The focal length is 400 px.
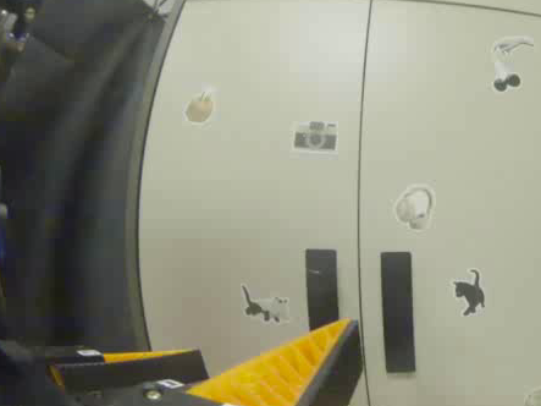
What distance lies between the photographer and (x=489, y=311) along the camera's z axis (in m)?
0.32

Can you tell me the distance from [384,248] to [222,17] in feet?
1.14

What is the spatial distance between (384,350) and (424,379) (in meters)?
0.07

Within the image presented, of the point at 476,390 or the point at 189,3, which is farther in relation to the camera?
the point at 189,3

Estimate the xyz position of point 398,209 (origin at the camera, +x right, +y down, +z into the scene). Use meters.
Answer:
(0.121, 0.008, 0.354)

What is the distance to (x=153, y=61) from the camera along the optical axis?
42.7 cm

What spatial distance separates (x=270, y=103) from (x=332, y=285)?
0.21m

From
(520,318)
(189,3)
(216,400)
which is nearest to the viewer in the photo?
(216,400)

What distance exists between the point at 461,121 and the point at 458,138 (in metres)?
0.02

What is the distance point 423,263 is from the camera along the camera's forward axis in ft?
1.13

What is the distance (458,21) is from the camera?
1.194 feet

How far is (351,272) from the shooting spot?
35.9 cm

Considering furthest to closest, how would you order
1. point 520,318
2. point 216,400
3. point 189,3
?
point 189,3 > point 520,318 > point 216,400

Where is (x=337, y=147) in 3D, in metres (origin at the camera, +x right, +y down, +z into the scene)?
(0.065, -0.061, 0.373)

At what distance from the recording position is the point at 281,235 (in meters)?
0.38

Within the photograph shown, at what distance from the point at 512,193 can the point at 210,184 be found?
1.001 feet

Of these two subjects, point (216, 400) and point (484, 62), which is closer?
point (216, 400)

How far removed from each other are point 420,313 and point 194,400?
0.990 ft

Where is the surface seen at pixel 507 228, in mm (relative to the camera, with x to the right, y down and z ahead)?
(225, 33, 325)

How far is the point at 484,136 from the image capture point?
13.39 inches

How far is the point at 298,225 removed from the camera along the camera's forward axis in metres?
0.37

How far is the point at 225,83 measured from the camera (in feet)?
1.34

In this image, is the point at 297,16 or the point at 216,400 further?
the point at 297,16
